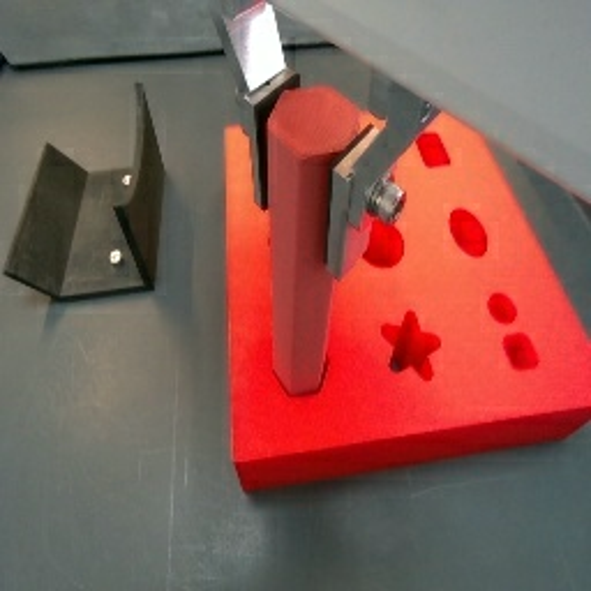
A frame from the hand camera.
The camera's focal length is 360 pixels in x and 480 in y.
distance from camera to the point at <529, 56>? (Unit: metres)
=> Approx. 0.058 m.
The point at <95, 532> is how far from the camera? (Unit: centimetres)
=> Approx. 22.4 cm.
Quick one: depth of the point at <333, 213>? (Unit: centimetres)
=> Approx. 12.2 cm.
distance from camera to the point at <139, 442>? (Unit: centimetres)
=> Approx. 24.9 cm.
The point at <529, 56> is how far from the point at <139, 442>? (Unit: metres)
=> Approx. 0.261 m.
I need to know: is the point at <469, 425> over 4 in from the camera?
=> Yes.
